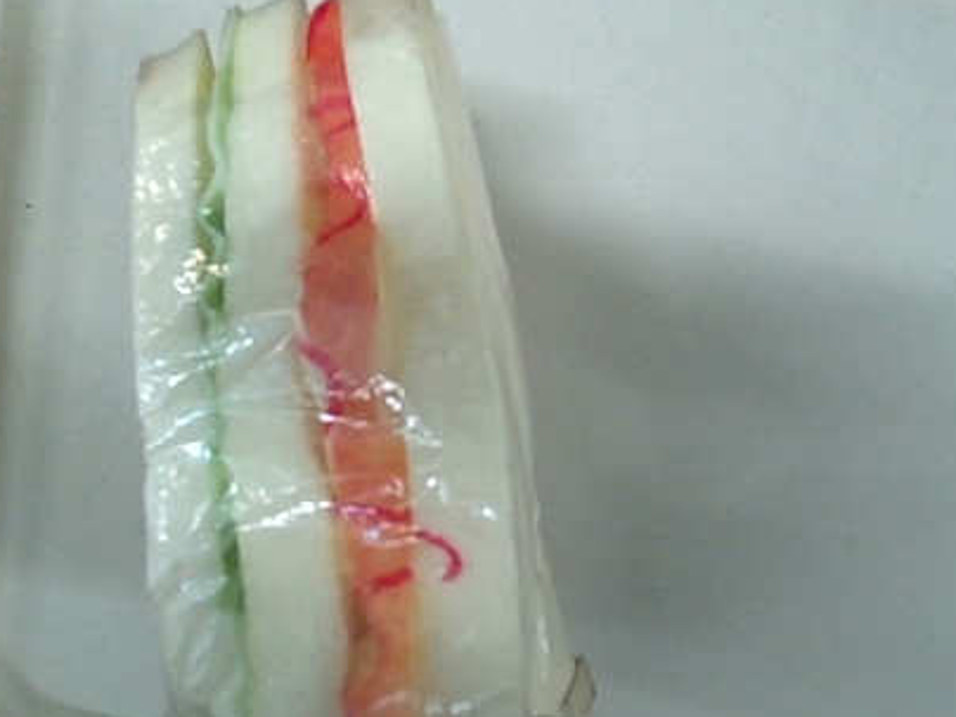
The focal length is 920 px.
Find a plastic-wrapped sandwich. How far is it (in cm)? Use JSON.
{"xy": [349, 580], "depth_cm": 10.5}
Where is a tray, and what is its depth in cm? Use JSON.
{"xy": [853, 178], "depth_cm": 21.0}
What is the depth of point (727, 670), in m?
0.251
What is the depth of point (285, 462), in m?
0.108
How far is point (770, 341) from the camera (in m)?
0.222
